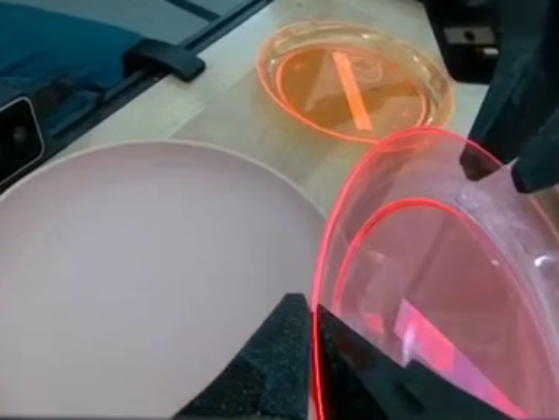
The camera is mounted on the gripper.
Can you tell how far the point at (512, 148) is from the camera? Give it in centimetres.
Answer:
~19.4 centimetres
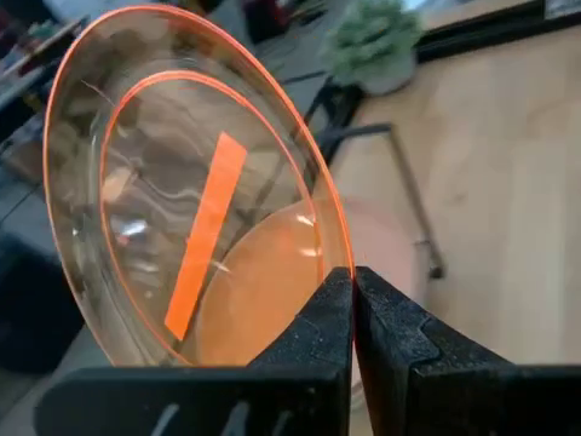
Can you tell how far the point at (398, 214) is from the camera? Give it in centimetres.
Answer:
~44.1 centimetres
